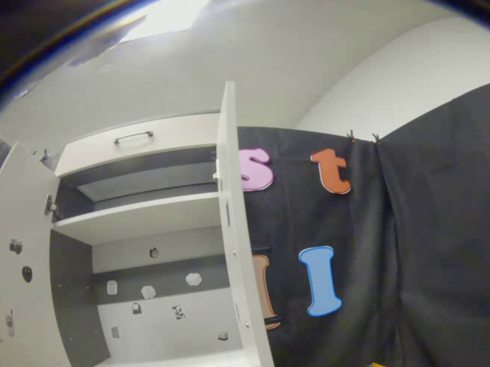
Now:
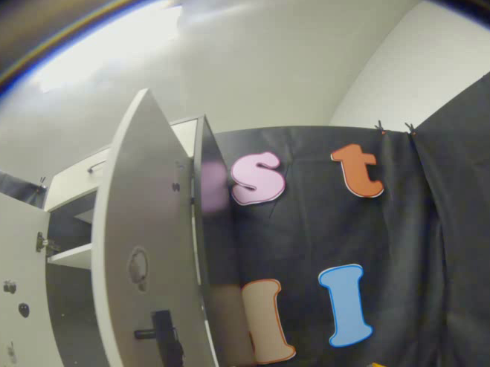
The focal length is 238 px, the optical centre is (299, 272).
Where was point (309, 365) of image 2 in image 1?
[293, 332]
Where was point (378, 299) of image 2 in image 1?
[346, 276]
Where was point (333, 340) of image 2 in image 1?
[311, 310]
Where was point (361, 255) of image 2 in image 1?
[332, 240]
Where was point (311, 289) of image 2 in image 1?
[292, 265]
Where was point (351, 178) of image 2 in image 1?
[325, 177]
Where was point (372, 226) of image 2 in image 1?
[340, 217]
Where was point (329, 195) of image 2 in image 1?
[307, 189]
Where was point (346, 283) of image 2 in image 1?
[320, 261]
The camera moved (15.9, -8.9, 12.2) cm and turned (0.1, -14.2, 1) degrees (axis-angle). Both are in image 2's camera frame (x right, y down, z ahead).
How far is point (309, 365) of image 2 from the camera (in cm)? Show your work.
In image 1: (293, 332)
Lens distortion: too large to triangulate
Depth ≈ 74.0 cm
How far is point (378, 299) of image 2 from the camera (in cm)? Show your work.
In image 1: (346, 276)
Lens distortion: too large to triangulate
Depth ≈ 78.3 cm
